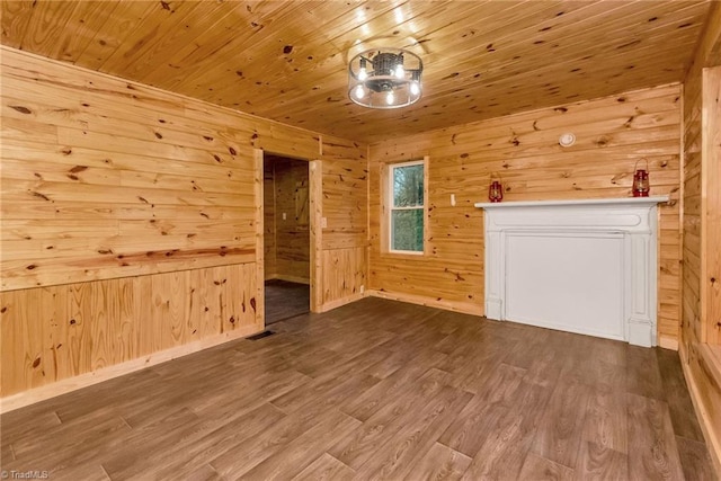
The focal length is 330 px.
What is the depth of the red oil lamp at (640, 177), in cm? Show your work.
Opposite edges: (640, 158), (640, 197)
Physical size ~ 37.0 cm
Apparent size = 197 - 158 = 39 px
Depth = focal length * physical size / apparent size = 330 * 37.0 / 39 = 313.1 cm
